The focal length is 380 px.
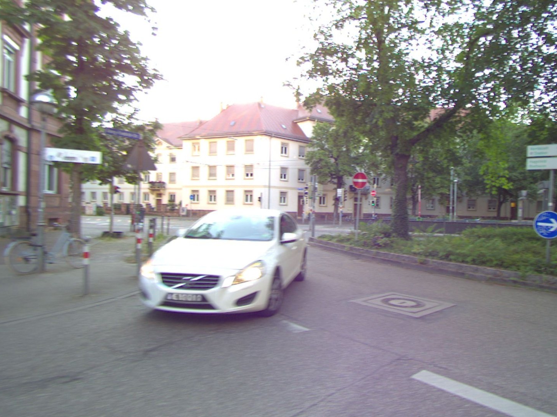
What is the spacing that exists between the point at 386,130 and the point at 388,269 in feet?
18.2

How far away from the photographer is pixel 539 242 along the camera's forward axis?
1041 centimetres

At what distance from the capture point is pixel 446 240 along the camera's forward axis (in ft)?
36.1

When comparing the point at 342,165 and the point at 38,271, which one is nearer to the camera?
the point at 38,271

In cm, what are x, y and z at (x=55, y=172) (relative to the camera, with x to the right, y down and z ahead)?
(-1116, -175, 1995)

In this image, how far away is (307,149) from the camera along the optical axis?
44992 mm

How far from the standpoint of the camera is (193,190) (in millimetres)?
50888

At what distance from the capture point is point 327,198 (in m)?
52.9

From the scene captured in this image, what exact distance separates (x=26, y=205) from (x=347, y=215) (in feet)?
121

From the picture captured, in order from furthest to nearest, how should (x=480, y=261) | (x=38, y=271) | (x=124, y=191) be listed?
1. (x=124, y=191)
2. (x=480, y=261)
3. (x=38, y=271)

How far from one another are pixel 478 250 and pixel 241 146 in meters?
40.1

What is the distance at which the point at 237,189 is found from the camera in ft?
156

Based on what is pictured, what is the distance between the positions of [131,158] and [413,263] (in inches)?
314

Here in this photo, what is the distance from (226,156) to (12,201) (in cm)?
3375

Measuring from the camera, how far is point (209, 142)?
163 feet

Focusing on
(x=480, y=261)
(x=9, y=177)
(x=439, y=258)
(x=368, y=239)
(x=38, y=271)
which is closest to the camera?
(x=38, y=271)

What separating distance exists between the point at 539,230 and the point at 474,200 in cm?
5407

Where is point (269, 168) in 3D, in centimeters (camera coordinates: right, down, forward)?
(-103, -473, 4697)

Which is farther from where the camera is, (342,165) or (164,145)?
(164,145)

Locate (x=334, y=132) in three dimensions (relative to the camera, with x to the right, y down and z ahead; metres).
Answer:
(2.58, -3.36, 17.22)

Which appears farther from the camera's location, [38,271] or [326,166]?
[326,166]

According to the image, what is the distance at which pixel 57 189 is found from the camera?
19962 mm

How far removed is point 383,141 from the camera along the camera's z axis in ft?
46.1
